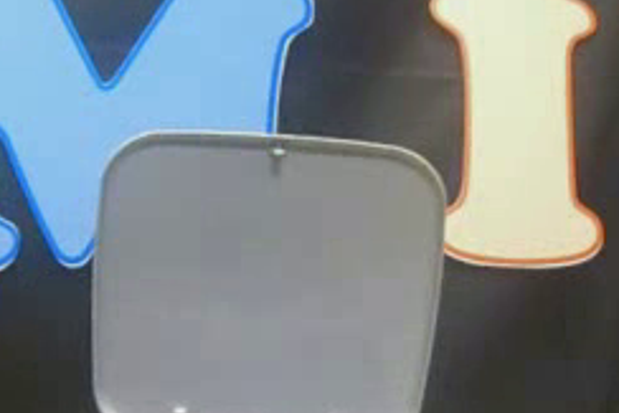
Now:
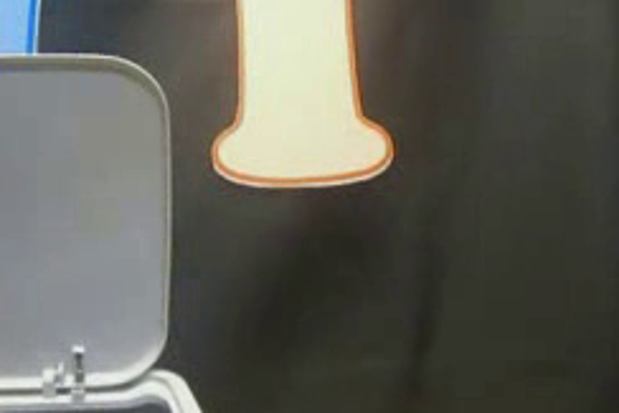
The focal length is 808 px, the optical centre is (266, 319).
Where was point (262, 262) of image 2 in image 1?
[469, 334]
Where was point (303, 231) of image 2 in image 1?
[510, 307]
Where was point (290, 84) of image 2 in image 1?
[511, 165]
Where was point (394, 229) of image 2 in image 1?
[595, 312]
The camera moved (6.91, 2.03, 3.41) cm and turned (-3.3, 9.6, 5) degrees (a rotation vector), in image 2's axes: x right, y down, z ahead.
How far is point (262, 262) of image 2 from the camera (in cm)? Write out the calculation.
Same point in image 1: (469, 334)
Lens distortion: too large to triangulate
Depth by eye ≈ 69.5 cm
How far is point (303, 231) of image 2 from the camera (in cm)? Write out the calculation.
Same point in image 1: (510, 307)
Lens distortion: too large to triangulate
Depth by eye ≈ 70.1 cm
